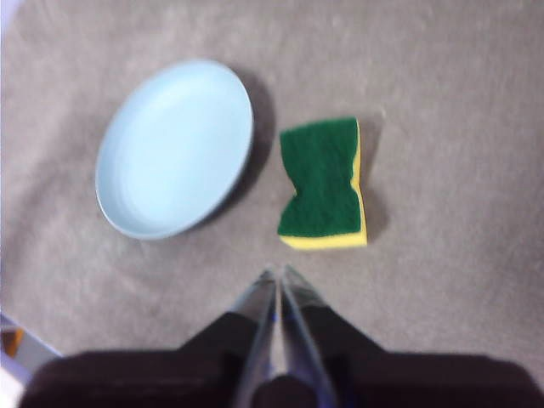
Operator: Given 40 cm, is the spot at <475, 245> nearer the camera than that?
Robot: yes
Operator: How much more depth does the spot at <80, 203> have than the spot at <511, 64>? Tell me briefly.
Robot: Measured from the camera, the spot at <80, 203> sits behind the spot at <511, 64> by 17.9 cm.
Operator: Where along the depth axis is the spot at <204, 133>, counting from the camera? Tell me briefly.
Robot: The range from the camera to the spot at <204, 133> is 41.2 cm.
